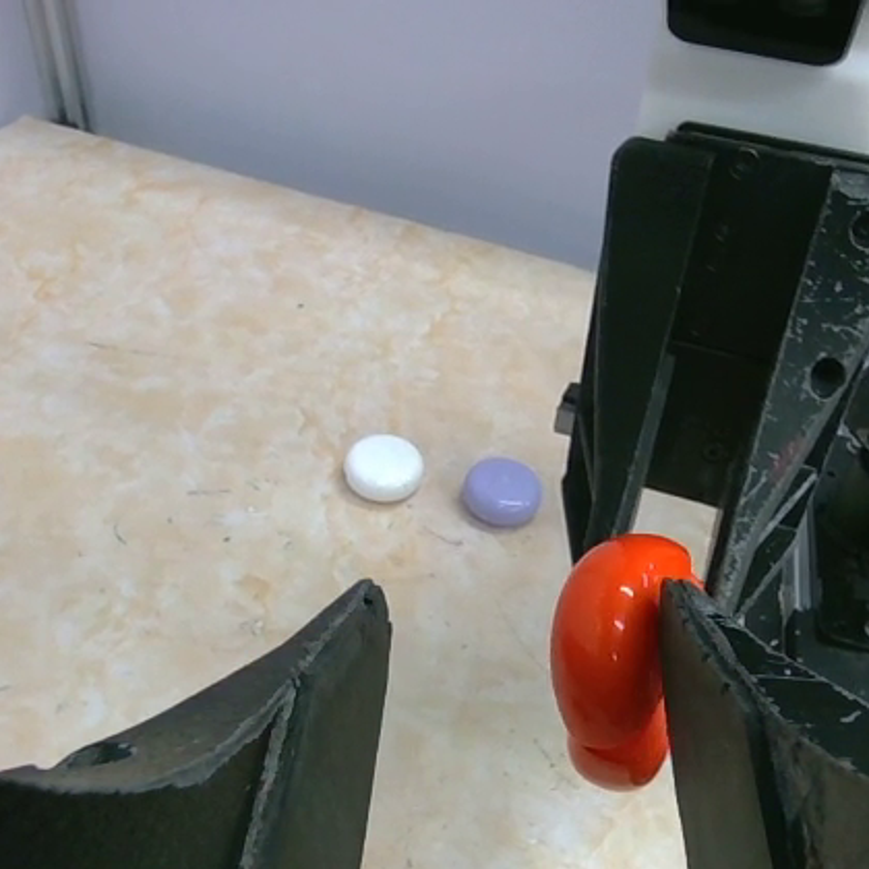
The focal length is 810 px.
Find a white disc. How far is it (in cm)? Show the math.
Pixel: (383, 468)
Edges: (342, 469), (423, 469)
Apparent size = 423 - 342 = 81 px
Real size ~ 4.9 cm
Depth = focal length * real size / apparent size = 810 * 4.9 / 81 = 49.0 cm
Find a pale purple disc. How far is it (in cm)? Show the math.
Pixel: (501, 491)
Edges: (462, 493), (541, 493)
Apparent size = 541 - 462 = 79 px
Real size ~ 4.9 cm
Depth = focal length * real size / apparent size = 810 * 4.9 / 79 = 50.2 cm
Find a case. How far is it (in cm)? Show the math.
Pixel: (617, 658)
Edges: (594, 782), (638, 533)
Apparent size = sqrt((638 - 594)**2 + (782 - 533)**2) = 253 px
Real size ~ 4.9 cm
Depth = focal length * real size / apparent size = 810 * 4.9 / 253 = 15.7 cm
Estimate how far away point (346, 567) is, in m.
0.462
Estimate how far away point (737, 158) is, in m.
0.183
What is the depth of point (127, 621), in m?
0.413
